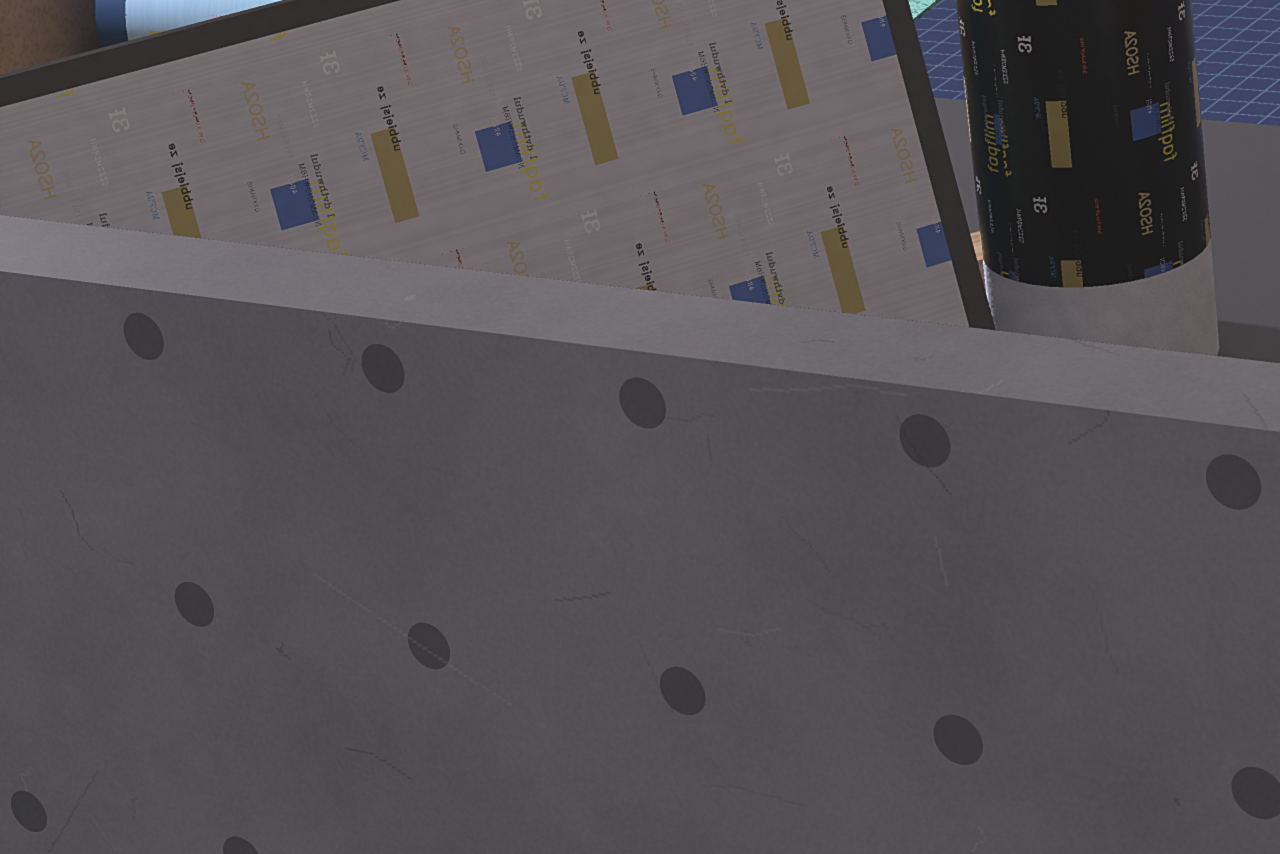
distance from camera to the spot at (1054, 273)? Answer: approx. 135 cm
Looking at this photo, what's the depth of the spot at (28, 155)? Answer: approx. 119 cm
Of the two, the spot at (7, 68) and the spot at (575, 168), which is closest to the camera? Answer: the spot at (575, 168)
The spot at (947, 126) is less than 400 cm from camera, true? Yes or no? Answer: yes
So how far away from us is the spot at (114, 216) in this picture? Answer: approx. 120 cm
Where along the depth axis is the spot at (637, 220), counting from the camera? Answer: approx. 126 cm
